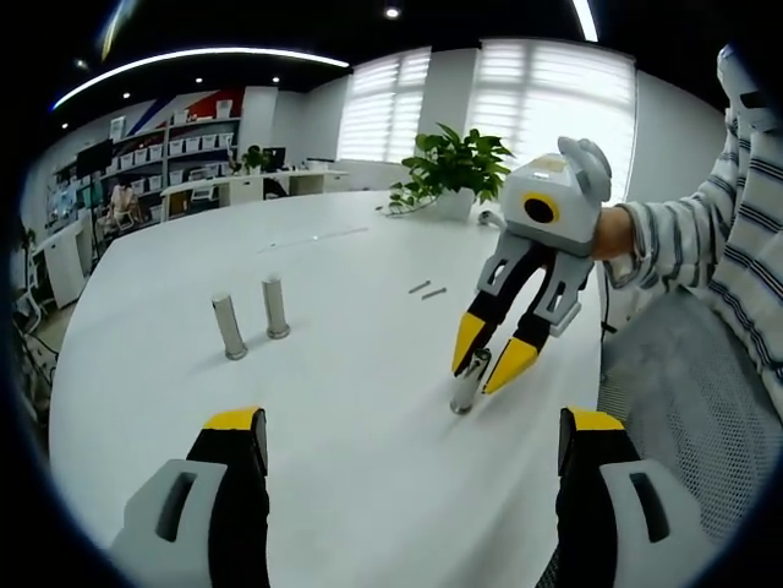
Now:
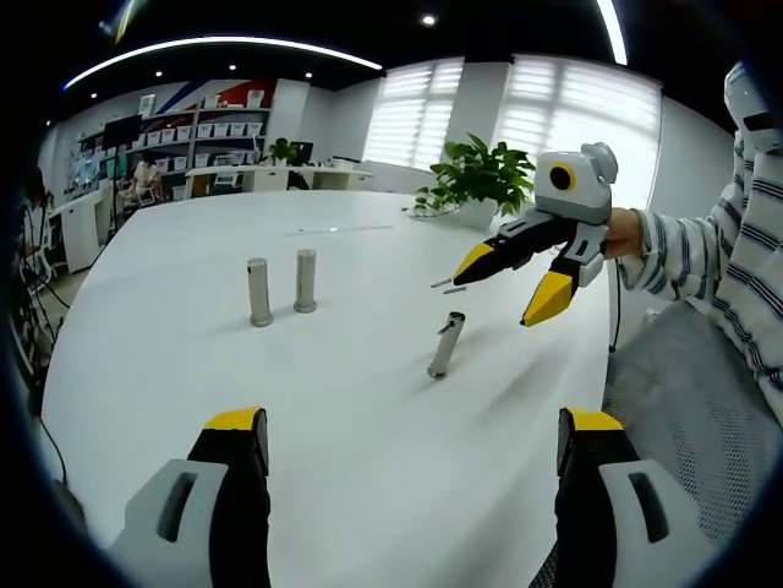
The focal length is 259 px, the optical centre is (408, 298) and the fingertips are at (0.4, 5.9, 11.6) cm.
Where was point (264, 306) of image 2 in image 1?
[236, 339]
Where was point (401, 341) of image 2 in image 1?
[381, 357]
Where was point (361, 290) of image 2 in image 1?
[336, 306]
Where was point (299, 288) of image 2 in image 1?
[269, 315]
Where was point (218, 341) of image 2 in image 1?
[196, 379]
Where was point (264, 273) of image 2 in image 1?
[229, 306]
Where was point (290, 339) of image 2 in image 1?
[267, 368]
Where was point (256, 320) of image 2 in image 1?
[230, 353]
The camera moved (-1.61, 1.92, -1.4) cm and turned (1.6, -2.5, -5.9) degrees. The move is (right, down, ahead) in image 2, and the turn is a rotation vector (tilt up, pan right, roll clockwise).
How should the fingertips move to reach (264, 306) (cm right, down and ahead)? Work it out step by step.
Same point in image 1: (236, 339)
Lens distortion: too large to triangulate
Estimated depth ≈ 22.2 cm
Right of the camera ≈ -13.8 cm
Down from the camera ≈ 0.8 cm
Offset = (right, down, depth) − fingertips = (-13.8, 0.8, 22.2) − (0.4, 5.9, 11.6) = (-14.2, -5.1, 10.6) cm
Between the fingers? no
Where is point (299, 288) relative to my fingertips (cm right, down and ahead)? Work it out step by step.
Same point in image 1: (269, 315)
Lens distortion: small
Corrected for the turn = (269, 315) rotated by (-1.6, 2.5, 5.9) degrees = (282, 308)
Parallax in y = 308 − 288 = 20 px
Pixels from centre = 308 − 298 = 10 px
Depth = (focal length × move down − pixels from centre × move ahead) ÷ parallax = (259 × 1.92 − 10 × (-1.4)) ÷ 20 = (497.28 − (-14)) ÷ 20 = 511.28 ÷ 20 = 25.6 cm
Right of the camera ≈ -11.5 cm
Down from the camera ≈ -1.1 cm
Offset = (right, down, depth) − fingertips = (-11.5, -1.1, 25.6) − (0.4, 5.9, 11.6) = (-11.9, -7.0, 14.0) cm
Between the fingers? no
